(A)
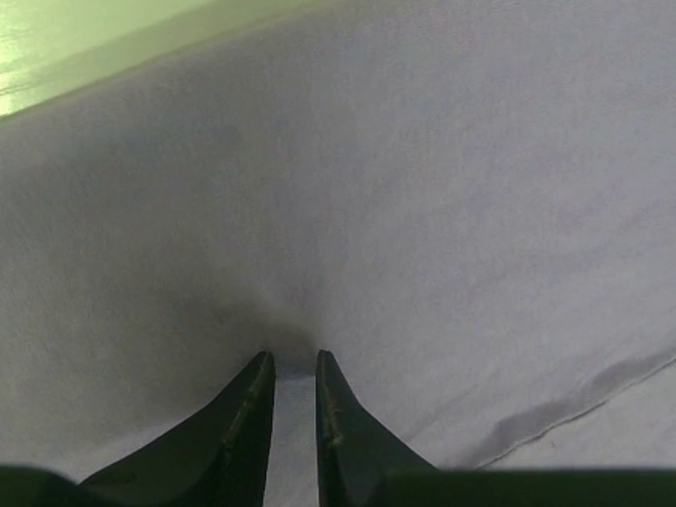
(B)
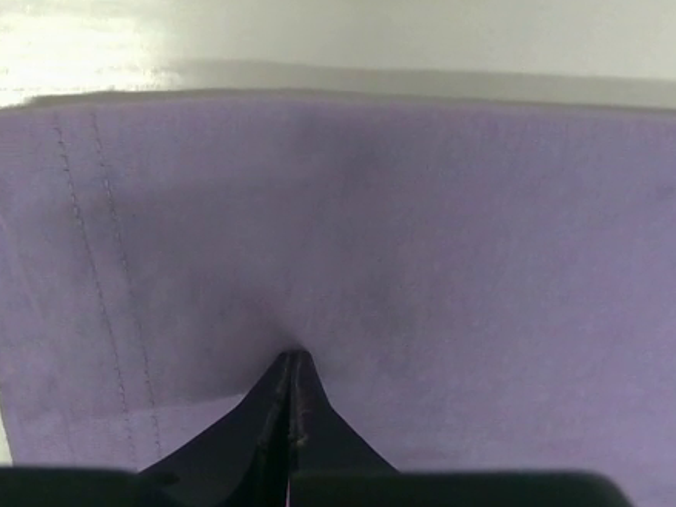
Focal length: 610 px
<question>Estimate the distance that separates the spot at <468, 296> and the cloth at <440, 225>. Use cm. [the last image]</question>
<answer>2.0 cm</answer>
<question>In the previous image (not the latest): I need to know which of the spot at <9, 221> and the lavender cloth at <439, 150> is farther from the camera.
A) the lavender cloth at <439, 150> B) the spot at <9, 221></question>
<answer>A) the lavender cloth at <439, 150></answer>
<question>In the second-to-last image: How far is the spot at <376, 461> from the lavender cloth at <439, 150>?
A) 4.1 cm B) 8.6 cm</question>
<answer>B) 8.6 cm</answer>
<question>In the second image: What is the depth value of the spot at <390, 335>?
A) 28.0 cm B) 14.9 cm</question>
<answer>B) 14.9 cm</answer>
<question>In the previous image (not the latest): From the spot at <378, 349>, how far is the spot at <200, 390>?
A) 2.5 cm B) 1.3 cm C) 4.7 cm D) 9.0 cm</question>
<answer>C) 4.7 cm</answer>
